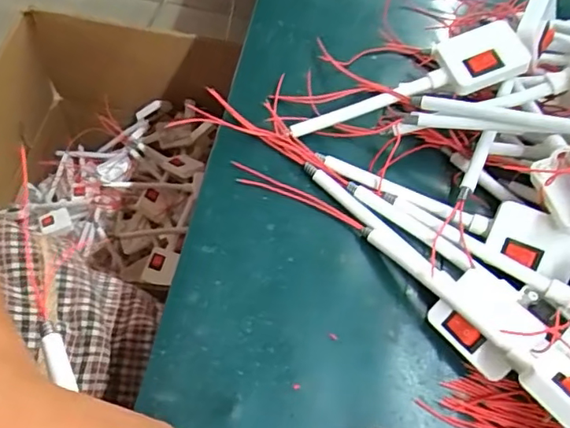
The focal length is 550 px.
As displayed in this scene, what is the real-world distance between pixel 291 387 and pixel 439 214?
130mm

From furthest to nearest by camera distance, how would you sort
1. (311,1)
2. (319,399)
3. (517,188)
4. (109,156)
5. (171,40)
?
(109,156) > (171,40) > (311,1) > (517,188) > (319,399)

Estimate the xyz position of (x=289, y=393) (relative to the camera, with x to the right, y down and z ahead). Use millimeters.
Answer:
(2, 88, 268)

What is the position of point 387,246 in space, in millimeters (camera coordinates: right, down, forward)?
(57, 18, 303)

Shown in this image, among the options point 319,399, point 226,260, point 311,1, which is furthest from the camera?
point 311,1

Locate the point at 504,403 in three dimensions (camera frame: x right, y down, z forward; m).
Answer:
(0.109, 0.094, 0.272)

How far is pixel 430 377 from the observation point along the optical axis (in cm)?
27.9

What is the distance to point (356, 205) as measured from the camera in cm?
32.2

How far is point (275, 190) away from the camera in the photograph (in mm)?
329

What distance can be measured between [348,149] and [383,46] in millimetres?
97

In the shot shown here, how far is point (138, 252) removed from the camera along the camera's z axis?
729 mm

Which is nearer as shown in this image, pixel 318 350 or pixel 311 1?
pixel 318 350

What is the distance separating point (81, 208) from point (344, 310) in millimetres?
530

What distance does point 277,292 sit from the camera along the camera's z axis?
29.6 cm

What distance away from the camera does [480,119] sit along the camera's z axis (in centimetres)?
31.8

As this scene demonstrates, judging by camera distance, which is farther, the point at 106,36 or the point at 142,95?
the point at 142,95

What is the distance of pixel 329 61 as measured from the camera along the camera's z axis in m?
0.378

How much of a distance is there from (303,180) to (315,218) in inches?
1.02

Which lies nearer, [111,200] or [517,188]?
[517,188]

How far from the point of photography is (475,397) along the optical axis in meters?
0.274

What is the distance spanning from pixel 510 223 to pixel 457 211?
0.029 meters

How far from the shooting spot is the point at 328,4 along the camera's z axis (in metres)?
0.420

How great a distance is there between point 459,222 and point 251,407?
0.513ft
